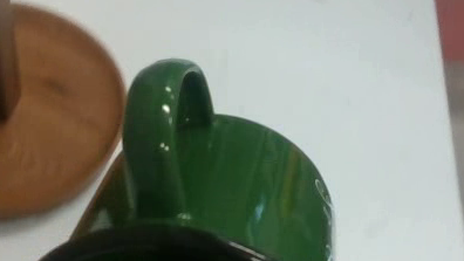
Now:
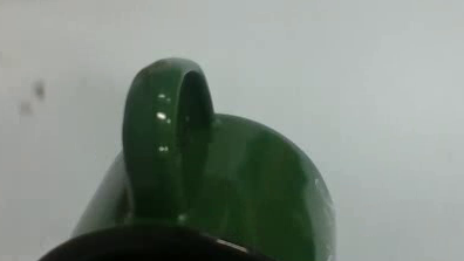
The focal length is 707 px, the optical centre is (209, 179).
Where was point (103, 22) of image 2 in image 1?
out of view
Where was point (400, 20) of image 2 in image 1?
out of view
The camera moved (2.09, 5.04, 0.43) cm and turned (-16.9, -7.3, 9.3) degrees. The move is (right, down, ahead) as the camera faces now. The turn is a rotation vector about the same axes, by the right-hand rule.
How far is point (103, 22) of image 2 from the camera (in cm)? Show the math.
In image 1: out of view, so can't triangulate
Depth ≈ 38.1 cm
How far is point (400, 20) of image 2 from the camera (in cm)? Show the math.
In image 1: out of view, so can't triangulate
Depth ≈ 37.9 cm
